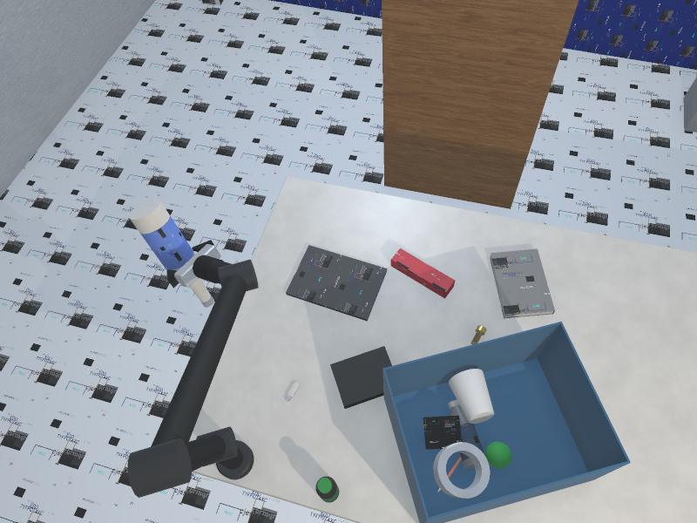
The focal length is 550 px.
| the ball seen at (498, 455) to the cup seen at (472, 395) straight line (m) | 0.14 |
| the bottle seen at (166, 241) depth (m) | 1.23 |
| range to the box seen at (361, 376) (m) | 1.35 |
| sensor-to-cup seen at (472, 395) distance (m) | 1.23 |
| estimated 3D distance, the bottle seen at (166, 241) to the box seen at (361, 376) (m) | 0.56 |
